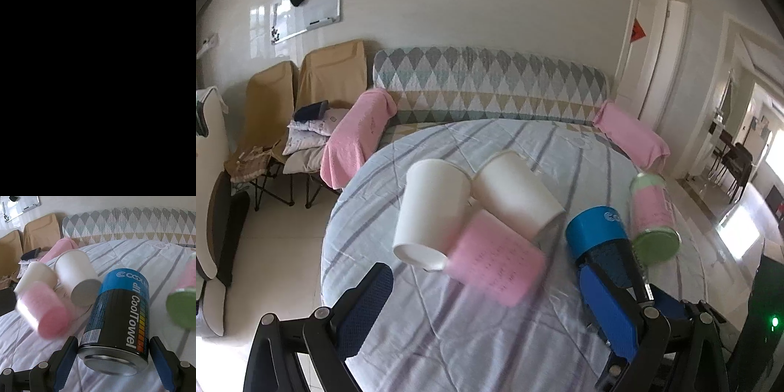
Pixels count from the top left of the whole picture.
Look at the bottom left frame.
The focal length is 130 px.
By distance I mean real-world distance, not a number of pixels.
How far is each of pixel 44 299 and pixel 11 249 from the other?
1744 mm

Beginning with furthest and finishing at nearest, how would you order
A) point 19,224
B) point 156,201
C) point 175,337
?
point 19,224, point 156,201, point 175,337

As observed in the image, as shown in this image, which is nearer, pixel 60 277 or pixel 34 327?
pixel 34 327

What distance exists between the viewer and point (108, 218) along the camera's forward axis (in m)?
1.12

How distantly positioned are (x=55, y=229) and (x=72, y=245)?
1.076ft

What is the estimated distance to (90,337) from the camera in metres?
0.10

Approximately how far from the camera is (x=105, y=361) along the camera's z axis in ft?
0.29

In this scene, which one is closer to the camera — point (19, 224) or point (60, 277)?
point (60, 277)

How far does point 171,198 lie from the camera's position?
1004 mm

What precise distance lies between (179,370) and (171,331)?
8.9cm

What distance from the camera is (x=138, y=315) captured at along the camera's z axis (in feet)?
0.36

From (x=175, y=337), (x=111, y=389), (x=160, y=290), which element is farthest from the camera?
(x=160, y=290)

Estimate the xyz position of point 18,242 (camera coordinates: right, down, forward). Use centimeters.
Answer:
(-101.2, -65.5, 135.9)

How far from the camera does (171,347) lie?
4.85 inches

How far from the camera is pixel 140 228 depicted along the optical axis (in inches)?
43.75

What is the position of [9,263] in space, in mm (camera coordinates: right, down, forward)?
(-1206, -428, 1473)

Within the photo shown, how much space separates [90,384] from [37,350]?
87mm

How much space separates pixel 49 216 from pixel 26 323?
1425mm

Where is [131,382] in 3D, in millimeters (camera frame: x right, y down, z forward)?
(31, 86, 106)

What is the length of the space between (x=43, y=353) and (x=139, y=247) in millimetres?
339

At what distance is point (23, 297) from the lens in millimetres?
166

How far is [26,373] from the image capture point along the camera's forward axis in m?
0.07

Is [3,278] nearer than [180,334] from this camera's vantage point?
No
